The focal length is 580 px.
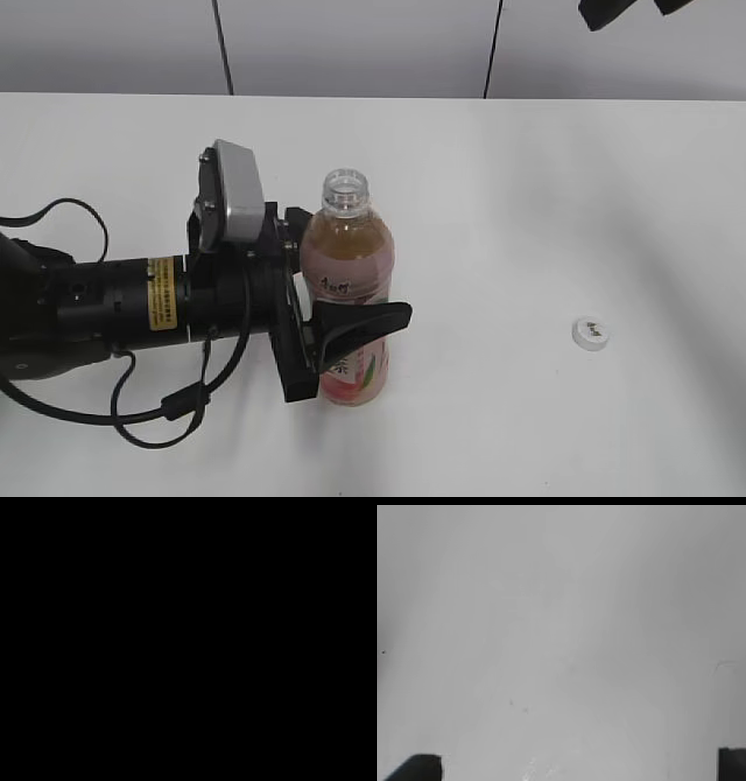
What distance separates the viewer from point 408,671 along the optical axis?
402mm

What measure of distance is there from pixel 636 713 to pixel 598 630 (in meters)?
0.06

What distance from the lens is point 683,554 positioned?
39.1 centimetres

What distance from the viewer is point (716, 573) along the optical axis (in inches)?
15.27

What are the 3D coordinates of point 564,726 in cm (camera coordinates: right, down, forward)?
(0.2, 5.7, 39.0)

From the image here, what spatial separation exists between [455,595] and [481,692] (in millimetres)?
68

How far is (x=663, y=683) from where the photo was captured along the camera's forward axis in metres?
0.39

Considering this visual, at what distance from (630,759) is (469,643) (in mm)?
134

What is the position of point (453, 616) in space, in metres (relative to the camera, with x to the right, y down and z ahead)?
(-0.073, -0.018, 0.402)

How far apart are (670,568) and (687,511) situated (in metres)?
0.04

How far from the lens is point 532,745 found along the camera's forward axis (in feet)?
1.28

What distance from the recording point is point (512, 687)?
0.40 m

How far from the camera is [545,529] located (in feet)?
1.31

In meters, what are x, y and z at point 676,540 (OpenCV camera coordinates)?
(0.077, -0.069, 0.392)

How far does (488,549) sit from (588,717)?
0.434 feet

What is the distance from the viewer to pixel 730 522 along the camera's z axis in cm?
38.9

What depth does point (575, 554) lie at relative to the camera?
0.40m

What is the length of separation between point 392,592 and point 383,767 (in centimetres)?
11.9
